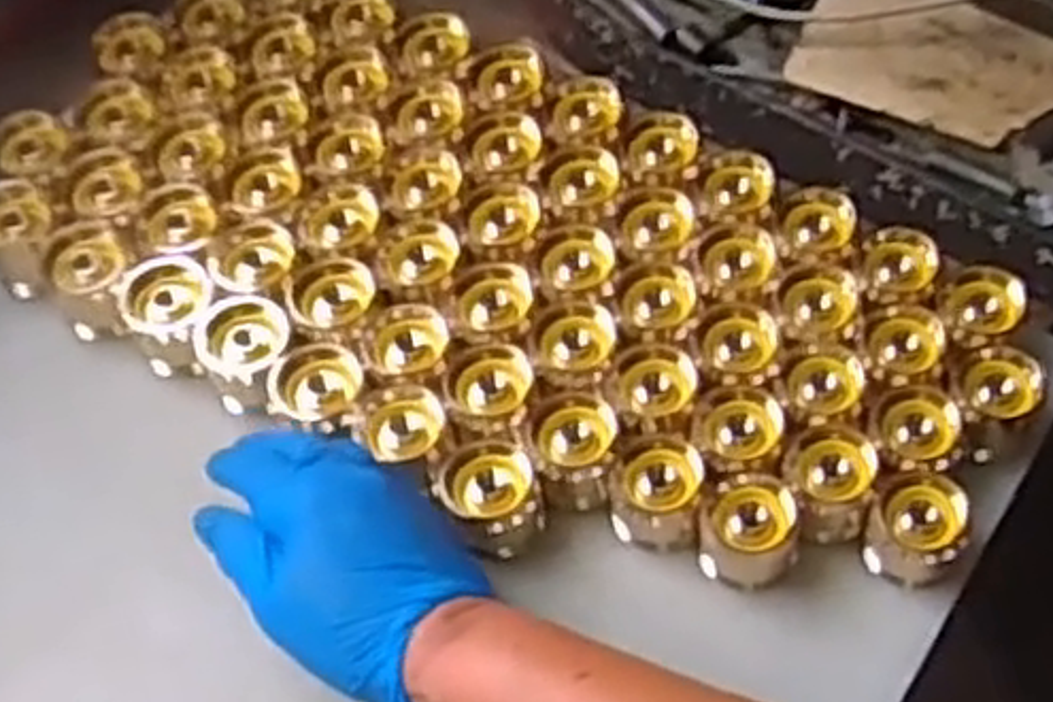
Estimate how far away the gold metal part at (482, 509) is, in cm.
61.1
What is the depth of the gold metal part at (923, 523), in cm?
60.4
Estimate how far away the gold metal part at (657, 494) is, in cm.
61.1
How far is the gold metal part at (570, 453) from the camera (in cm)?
62.2
